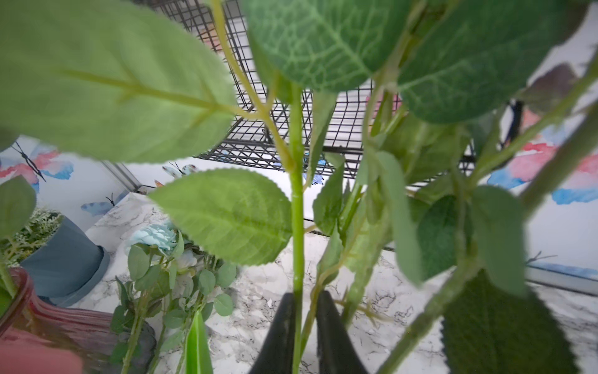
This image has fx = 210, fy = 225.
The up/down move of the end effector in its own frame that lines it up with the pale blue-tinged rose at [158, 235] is 138 mm down.
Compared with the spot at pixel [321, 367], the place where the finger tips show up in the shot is higher.
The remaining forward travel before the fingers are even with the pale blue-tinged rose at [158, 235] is 213 mm.
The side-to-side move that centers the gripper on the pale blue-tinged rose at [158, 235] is 239 mm left.
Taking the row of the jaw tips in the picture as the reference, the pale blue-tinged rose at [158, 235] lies above it.
